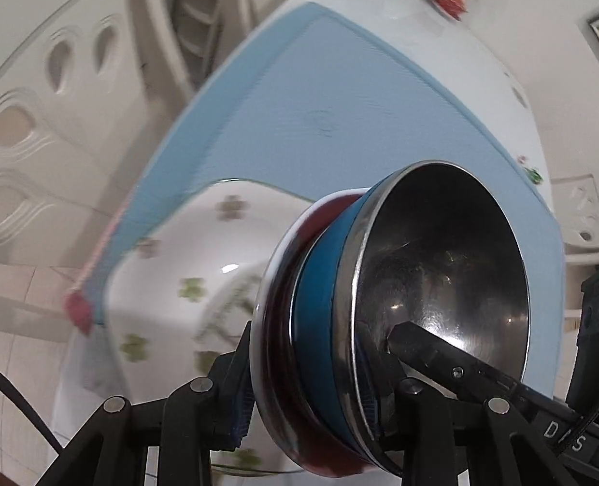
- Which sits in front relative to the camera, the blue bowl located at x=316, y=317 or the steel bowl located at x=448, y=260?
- The blue bowl is closest.
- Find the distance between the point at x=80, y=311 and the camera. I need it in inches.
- Somewhere near 6.6 in.
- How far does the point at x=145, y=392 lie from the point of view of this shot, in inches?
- It's 6.5 in away.
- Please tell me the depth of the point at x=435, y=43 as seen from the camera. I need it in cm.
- The camera is 50.1 cm from the point at x=435, y=43.
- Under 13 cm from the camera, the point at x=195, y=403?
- yes
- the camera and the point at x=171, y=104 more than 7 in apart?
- yes
